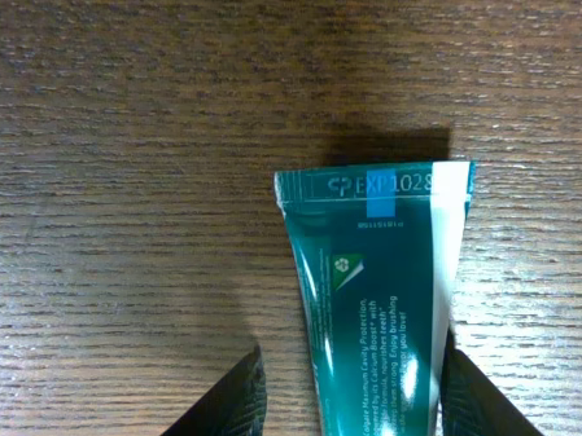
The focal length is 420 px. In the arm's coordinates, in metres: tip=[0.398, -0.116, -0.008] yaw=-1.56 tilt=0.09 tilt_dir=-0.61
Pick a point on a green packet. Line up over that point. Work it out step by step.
Green packet: at (376, 215)
Where the gripper would land: (341, 375)
Gap right in the image: about 0.006 m
Gap up in the image: about 0.041 m
Image right, in the arm's axes = (cos(yaw), sin(yaw)) = (cos(-1.56), sin(-1.56)) = (0.011, -1.000)
Image up, in the arm's axes = (-sin(yaw), cos(yaw)) = (1.000, 0.011)
Move = gap right * image right + gap up * image up = 0.006 * (0.011, -1.000) + 0.041 * (1.000, 0.011) = (0.041, -0.006) m
Goal = tip + move = (0.398, -0.116) + (0.041, -0.006) = (0.439, -0.122) m
Length of the move = sqrt(0.041^2 + (-0.006)^2) = 0.041 m
Lined up already (within 0.02 m)? 0.041 >= 0.02, so no
